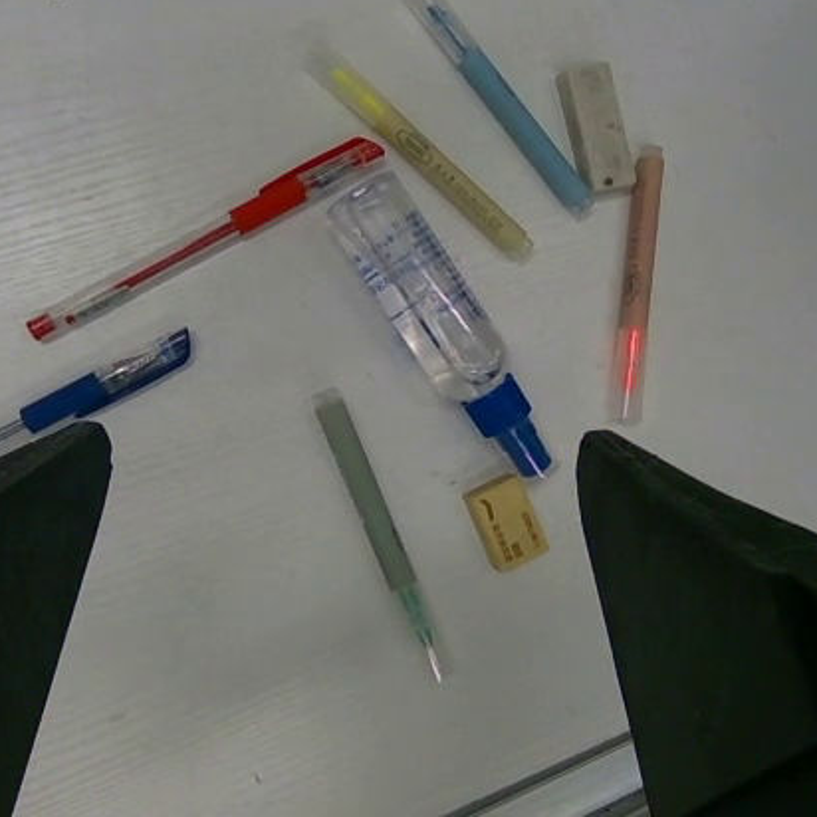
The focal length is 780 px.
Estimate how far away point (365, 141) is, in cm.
30.5
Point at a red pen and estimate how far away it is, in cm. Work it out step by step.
Position in the image: (338, 163)
Endpoints: (34, 336), (376, 143)
Apparent size = √((376 - 34)² + (336 - 143)²) = 393 px
Actual size ≈ 14.7 cm
Distance = focal length · actual size / apparent size = 780 · 14.7 / 393 = 29.2 cm
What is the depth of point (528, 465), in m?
0.296
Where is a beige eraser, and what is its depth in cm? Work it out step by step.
Position in the image: (500, 508)
Endpoints: (490, 482), (522, 561)
Apparent size = √((522 - 490)² + (561 - 482)²) = 85 px
Actual size ≈ 3.4 cm
Distance = focal length · actual size / apparent size = 780 · 3.4 / 85 = 31.2 cm
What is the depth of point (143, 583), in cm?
28.2
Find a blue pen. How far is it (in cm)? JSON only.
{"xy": [94, 391], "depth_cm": 27.7}
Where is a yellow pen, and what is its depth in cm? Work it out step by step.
Position in the image: (332, 72)
Endpoints: (311, 51), (527, 255)
Apparent size = √((527 - 311)² + (255 - 51)²) = 297 px
Actual size ≈ 12.1 cm
Distance = focal length · actual size / apparent size = 780 · 12.1 / 297 = 31.8 cm
